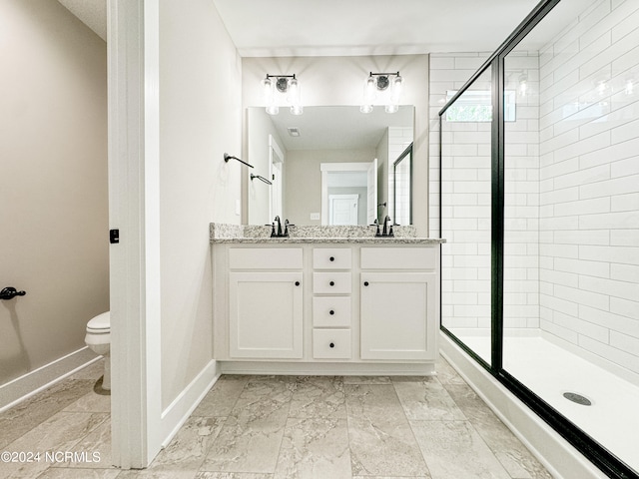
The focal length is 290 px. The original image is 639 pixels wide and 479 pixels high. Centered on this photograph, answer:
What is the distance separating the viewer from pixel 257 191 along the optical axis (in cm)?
236

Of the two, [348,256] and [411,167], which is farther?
[411,167]

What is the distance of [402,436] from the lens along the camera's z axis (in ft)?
4.19

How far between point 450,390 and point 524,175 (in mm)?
1594

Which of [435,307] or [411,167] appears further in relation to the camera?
[411,167]

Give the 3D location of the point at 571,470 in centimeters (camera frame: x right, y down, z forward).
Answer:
(88, 80, 101)

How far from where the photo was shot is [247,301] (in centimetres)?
179

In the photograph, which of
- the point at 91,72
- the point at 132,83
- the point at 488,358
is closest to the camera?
the point at 132,83

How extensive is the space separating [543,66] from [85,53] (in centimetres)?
332

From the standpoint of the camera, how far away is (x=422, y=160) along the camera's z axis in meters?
2.38

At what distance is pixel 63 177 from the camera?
1871 millimetres

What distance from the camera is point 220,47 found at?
1.92 metres

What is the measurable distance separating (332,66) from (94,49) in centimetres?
176

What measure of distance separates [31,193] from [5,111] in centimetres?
43

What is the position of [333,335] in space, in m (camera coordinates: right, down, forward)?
(0.09, 0.59, 1.79)

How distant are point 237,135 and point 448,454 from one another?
2317 mm

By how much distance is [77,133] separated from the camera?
1968mm

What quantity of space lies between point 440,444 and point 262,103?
2.49m

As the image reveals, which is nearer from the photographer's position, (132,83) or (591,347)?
(132,83)

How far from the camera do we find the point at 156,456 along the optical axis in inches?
45.3

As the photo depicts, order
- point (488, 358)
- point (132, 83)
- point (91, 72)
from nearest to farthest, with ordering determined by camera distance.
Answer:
point (132, 83) → point (488, 358) → point (91, 72)

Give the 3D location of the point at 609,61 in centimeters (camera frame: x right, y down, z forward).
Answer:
(177, -109, 178)

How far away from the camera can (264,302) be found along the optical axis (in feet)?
5.88
